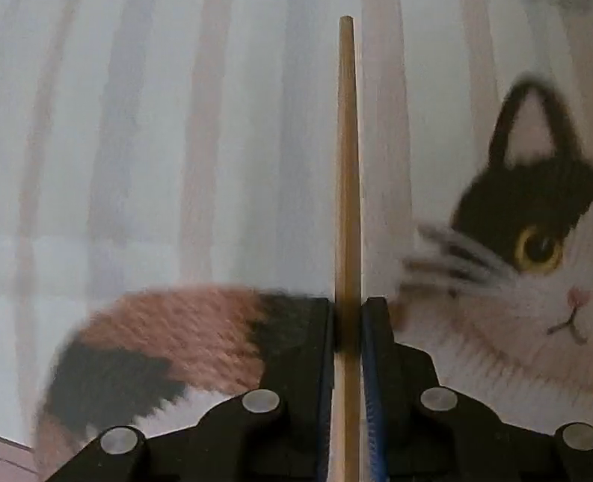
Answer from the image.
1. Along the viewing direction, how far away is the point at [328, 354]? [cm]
9.8cm
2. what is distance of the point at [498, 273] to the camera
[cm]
15.8cm
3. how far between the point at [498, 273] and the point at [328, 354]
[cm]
9.0cm
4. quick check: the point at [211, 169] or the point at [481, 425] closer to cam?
The point at [481, 425]
